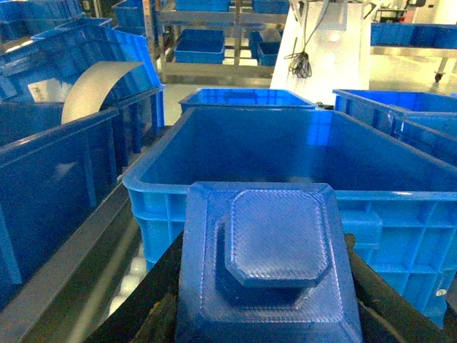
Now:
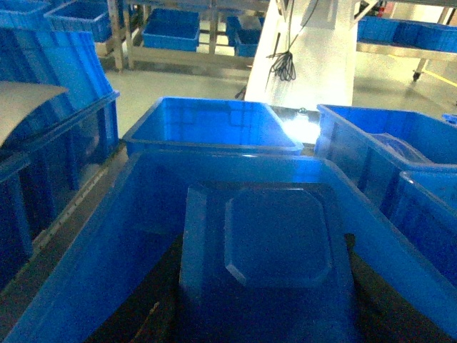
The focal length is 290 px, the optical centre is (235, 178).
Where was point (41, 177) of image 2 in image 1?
[121, 131]
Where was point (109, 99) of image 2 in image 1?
[159, 89]
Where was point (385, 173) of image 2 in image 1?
[387, 122]
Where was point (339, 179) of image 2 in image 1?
[345, 117]
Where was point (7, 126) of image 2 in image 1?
[108, 85]
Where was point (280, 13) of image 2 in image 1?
[296, 20]
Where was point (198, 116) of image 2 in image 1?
[231, 102]
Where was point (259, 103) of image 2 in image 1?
[282, 90]
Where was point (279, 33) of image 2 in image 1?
[296, 37]
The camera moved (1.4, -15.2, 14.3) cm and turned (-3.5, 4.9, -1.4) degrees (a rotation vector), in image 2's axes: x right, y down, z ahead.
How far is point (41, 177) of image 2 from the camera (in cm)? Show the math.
Match in image 1: (121, 131)
Lens distortion: small
Without the rotation = (121, 131) rotated by (3.5, -4.9, 1.4) degrees = (91, 107)
Parallax in y = 107 - 177 = -70 px
Pixels from centre = 107 - 178 = -71 px
Depth = (focal length * move down - pixels from centre * move ahead) / parallax = (290 * (-15.2) - (-71) * 14.3) / (-70) = (-4408 - (-1015.3)) / (-70) = -3392.7 / (-70) = 48.5 cm
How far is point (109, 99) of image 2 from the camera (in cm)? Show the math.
Match in image 1: (159, 89)
Lens distortion: small
Without the rotation = (159, 89) rotated by (3.5, -4.9, 1.4) degrees = (132, 64)
Parallax in y = 64 - 99 = -35 px
Pixels from centre = 64 - 178 = -114 px
Depth = (focal length * move down - pixels from centre * move ahead) / parallax = (290 * (-15.2) - (-114) * 14.3) / (-35) = (-4408 - (-1630.2)) / (-35) = -2777.8 / (-35) = 79.4 cm
